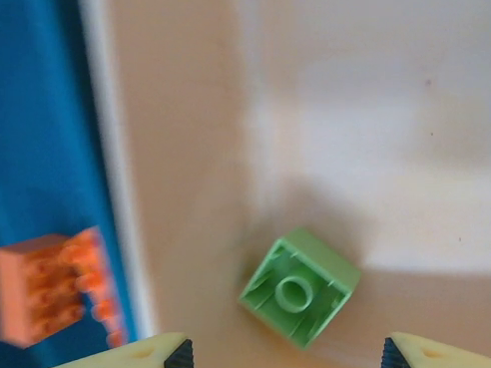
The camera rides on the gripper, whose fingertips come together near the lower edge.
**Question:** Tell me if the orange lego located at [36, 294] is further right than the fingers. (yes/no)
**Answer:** no

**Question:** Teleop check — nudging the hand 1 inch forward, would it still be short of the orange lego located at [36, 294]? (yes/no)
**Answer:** yes

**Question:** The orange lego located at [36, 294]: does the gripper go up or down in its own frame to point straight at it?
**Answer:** down

